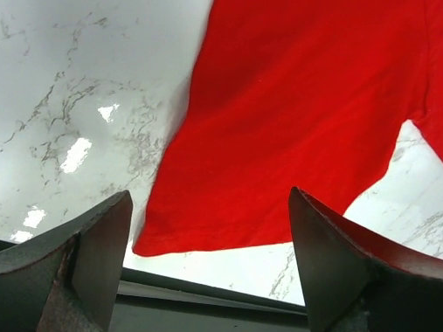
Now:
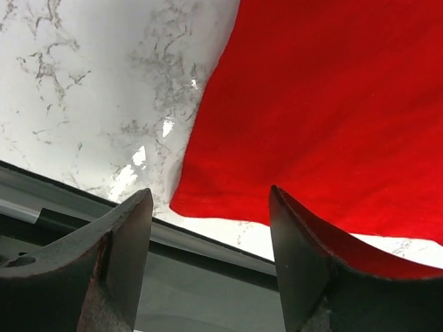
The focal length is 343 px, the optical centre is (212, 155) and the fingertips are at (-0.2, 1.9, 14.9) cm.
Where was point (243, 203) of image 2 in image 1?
[189, 236]
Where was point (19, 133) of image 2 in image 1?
[14, 208]
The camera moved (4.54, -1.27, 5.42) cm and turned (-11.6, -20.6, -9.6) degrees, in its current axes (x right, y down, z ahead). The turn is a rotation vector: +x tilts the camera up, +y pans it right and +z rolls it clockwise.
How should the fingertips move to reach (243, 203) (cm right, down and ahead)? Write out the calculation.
In image 1: (189, 236)
Lens distortion: small
With the camera's turn undone = (189, 236) rotated by (11.6, 20.6, 9.6) degrees = (306, 172)
Disparity in x = 306 - 243 = 63 px
Pixels from centre = 306 - 212 = 94 px
Depth = (focal length · move right - pixels from centre · move ahead) / disparity = (343 · 4.54 - 94 · 5.42) / 63 = (1557.22 - 509.48) / 63 = 1047.74 / 63 = 16.6 cm
Right of the camera = (x - centre x) · depth / focal length = (243 - 212) · 16.6 / 343 = 1.5 cm
Down from the camera = (y - centre y) · depth / focal length = (203 - 155) · 16.6 / 343 = 2.3 cm
From the fingertips = (right, down, depth) - fingertips = (1.5, 2.3, 16.6) - (-0.2, 1.9, 14.9) = (1.7, 0.4, 1.7) cm
Between the fingers? maybe
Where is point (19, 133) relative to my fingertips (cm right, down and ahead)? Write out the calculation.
In image 1: (14, 208)
Lens distortion: small
With the camera's turn undone = (14, 208) rotated by (11.6, 20.6, 9.6) degrees = (156, 116)
Disparity in x = 156 - 19 = 137 px
Pixels from centre = 156 - 212 = -56 px
Depth = (focal length · move right - pixels from centre · move ahead) / disparity = (343 · 4.54 - (-56) · 5.42) / 137 = (1557.22 - (-303.52)) / 137 = 1860.74 / 137 = 13.6 cm
Right of the camera = (x - centre x) · depth / focal length = (19 - 212) · 13.6 / 343 = -7.7 cm
Down from the camera = (y - centre y) · depth / focal length = (133 - 155) · 13.6 / 343 = -0.9 cm
From the fingertips = (right, down, depth) - fingertips = (-7.7, -0.9, 13.6) - (-0.2, 1.9, 14.9) = (-7.5, -2.8, -1.3) cm
Between the fingers? no
